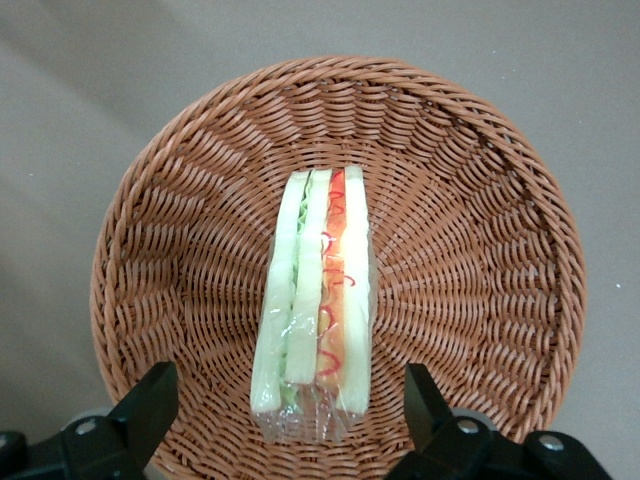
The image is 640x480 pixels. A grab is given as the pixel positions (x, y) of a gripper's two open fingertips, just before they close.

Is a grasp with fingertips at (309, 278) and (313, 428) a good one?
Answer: No

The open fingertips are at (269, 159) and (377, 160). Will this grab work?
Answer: No

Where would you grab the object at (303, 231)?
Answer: [[243, 344], [380, 362]]

